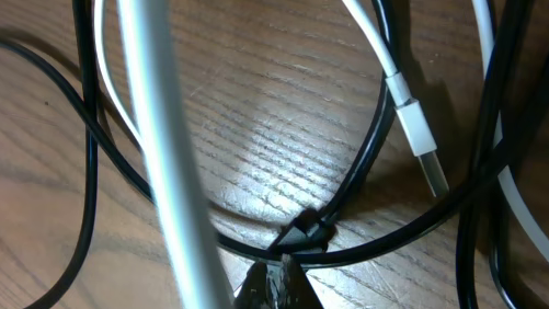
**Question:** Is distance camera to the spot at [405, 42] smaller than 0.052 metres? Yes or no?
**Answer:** No.

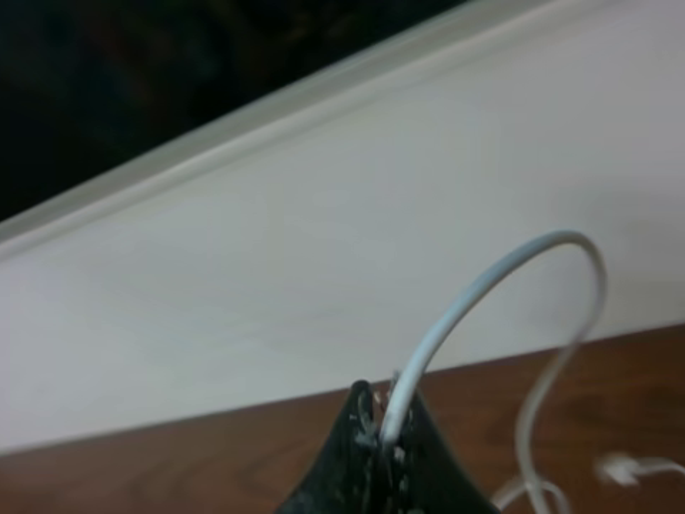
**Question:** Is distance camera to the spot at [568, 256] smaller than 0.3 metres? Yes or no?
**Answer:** No.

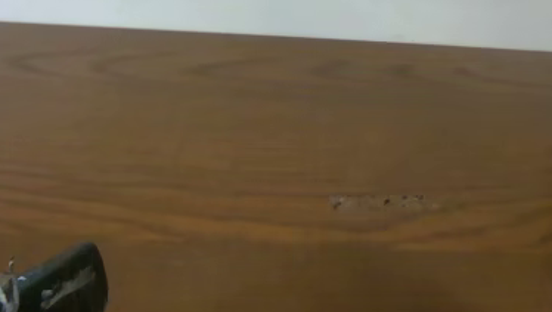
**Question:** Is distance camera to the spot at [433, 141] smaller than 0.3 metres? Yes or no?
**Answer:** No.

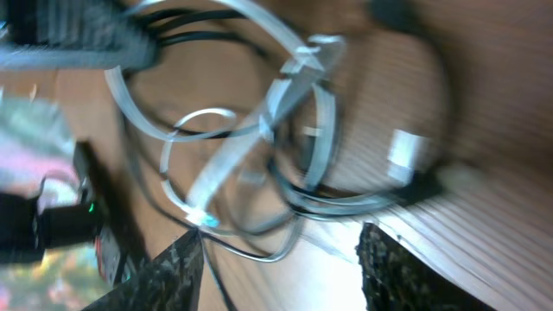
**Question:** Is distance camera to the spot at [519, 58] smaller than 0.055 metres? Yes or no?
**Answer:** No.

